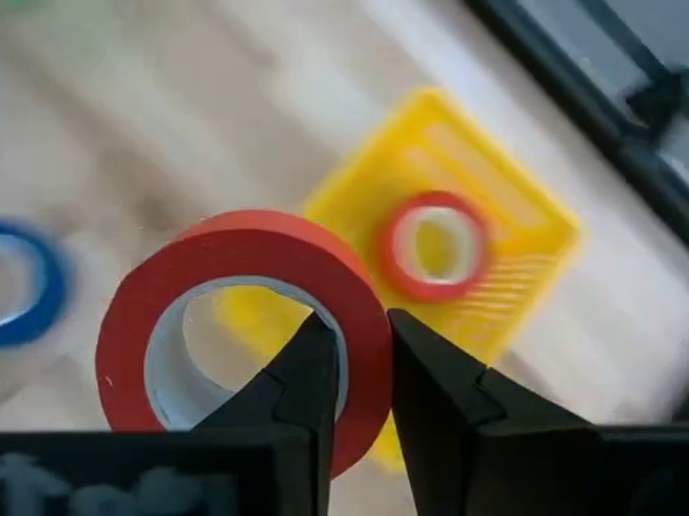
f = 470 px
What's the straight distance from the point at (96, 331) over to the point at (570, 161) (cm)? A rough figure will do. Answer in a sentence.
That's roughly 31 cm.

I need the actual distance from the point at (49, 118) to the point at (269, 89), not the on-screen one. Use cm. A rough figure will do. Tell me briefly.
~12 cm

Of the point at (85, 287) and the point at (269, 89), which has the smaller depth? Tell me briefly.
The point at (85, 287), it seems.

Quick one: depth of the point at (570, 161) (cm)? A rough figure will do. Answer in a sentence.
It's about 31 cm away.

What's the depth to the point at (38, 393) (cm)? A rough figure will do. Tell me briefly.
Somewhere near 23 cm.

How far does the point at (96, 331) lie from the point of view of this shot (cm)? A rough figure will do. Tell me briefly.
Around 24 cm.

